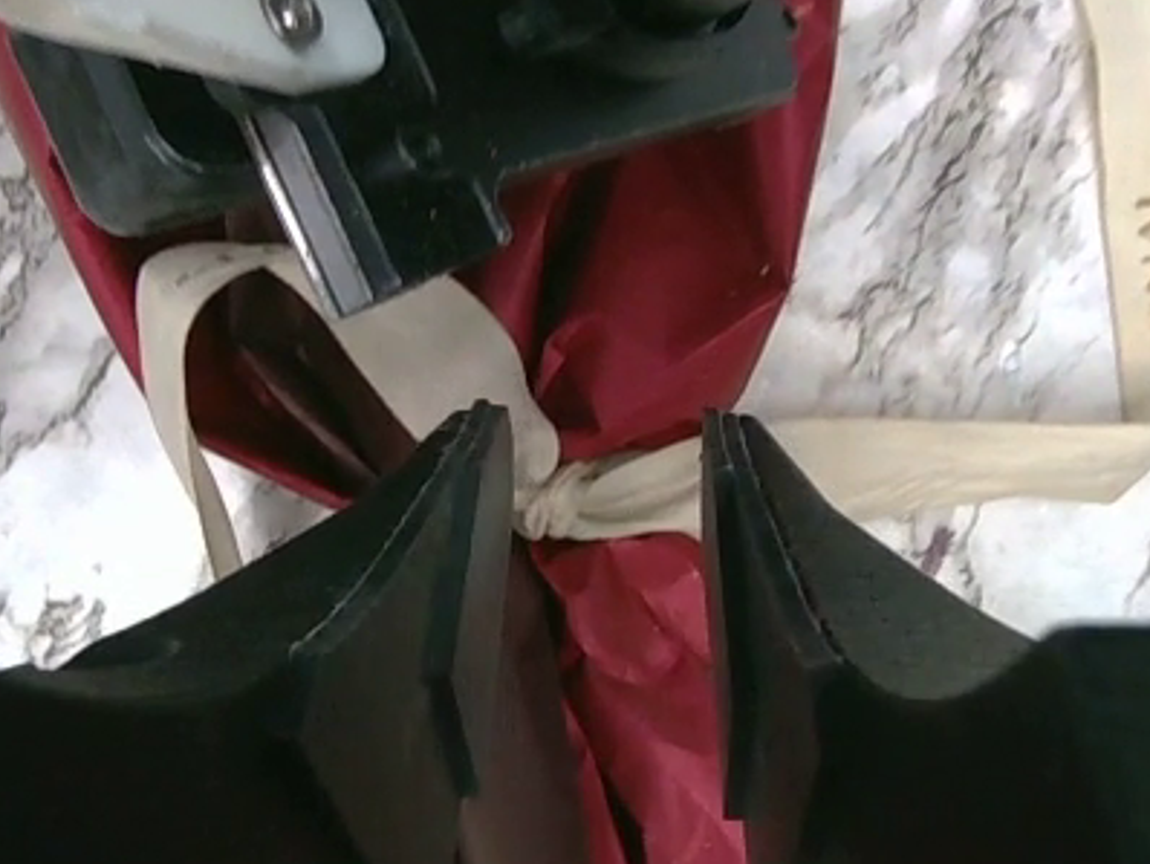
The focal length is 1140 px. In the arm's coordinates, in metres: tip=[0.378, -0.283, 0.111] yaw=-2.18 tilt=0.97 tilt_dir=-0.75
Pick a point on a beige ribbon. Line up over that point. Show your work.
Beige ribbon: pixel (431, 348)
Where the gripper would land: (560, 428)
Offset right in the picture ≈ -0.022 m
Offset up in the picture ≈ 0.014 m
Picture right, in the arm's axes = (cos(yaw), sin(yaw)) = (cos(-2.18), sin(-2.18)) = (-0.572, -0.820)
Picture up, in the arm's axes = (-sin(yaw), cos(yaw)) = (0.820, -0.572)
Move = offset right × picture right + offset up × picture up = -0.022 × (-0.572, -0.820) + 0.014 × (0.820, -0.572) = (0.024, 0.010) m
Goal = tip + move = (0.378, -0.283) + (0.024, 0.010) = (0.402, -0.273) m
Length of the move = √(0.024² + 0.010²) = 0.026 m
Lined up before the move (within 0.02 m)? 0.026 ≥ 0.02, so no
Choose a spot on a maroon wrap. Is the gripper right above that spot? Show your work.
Maroon wrap: pixel (637, 284)
Where the gripper would land: (560, 428)
Offset right in the picture ≈ 0.013 m
Offset up in the picture ≈ 0.025 m
Picture right, in the arm's axes = (cos(yaw), sin(yaw)) = (cos(-2.18), sin(-2.18)) = (-0.572, -0.820)
Picture up, in the arm's axes = (-sin(yaw), cos(yaw)) = (0.820, -0.572)
Move = offset right × picture right + offset up × picture up = 0.013 × (-0.572, -0.820) + 0.025 × (0.820, -0.572) = (0.013, -0.025) m
Goal = tip + move = (0.378, -0.283) + (0.013, -0.025) = (0.391, -0.308) m
Length of the move = √(0.013² + (-0.025)²) = 0.028 m
Lined up (within 0.02 m)? 0.028 ≥ 0.02, so no
